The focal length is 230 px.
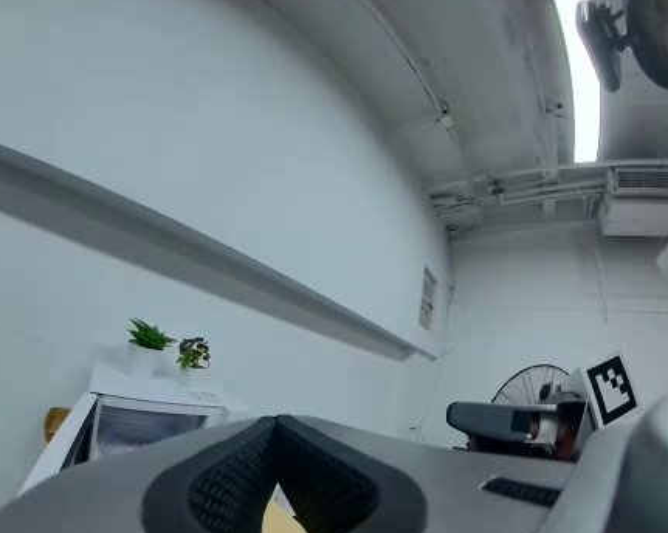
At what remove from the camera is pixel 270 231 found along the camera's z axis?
91.2cm

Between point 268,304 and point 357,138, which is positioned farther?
point 357,138

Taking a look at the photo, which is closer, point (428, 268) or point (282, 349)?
point (282, 349)

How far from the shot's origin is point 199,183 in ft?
2.287

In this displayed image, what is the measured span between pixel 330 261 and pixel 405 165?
1579 millimetres

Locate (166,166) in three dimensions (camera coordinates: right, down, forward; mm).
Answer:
(-511, -347, 613)

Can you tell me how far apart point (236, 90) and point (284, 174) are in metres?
0.435

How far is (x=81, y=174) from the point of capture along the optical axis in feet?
1.336

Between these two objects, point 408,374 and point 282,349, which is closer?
point 282,349

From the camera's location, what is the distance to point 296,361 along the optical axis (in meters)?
1.148

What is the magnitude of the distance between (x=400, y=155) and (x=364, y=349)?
5.772 feet

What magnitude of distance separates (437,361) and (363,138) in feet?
8.013

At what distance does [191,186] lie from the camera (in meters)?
0.675

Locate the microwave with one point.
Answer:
[140, 416]

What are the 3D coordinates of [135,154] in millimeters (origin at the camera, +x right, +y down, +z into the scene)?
(-578, -381, 537)

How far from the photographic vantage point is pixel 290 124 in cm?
109.4

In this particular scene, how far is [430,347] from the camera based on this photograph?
2.344m

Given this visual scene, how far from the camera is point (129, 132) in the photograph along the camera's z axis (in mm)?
522
